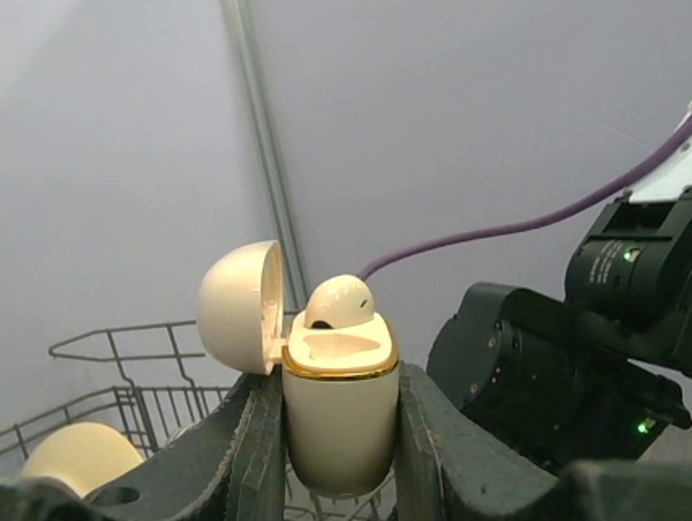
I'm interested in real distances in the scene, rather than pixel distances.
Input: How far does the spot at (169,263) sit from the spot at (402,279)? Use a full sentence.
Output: Measured point to point, the spot at (402,279) and the spot at (169,263) are 34.0 centimeters apart.
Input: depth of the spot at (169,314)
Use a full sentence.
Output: The distance between the lens and the spot at (169,314) is 90.2 centimeters.
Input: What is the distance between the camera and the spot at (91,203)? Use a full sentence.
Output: From the lens, the spot at (91,203) is about 82.4 centimeters away.
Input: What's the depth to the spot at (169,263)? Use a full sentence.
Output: The camera is separated from the spot at (169,263) by 90.9 centimeters.
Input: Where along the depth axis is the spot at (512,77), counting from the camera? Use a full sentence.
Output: The range from the camera to the spot at (512,77) is 80.4 centimeters.
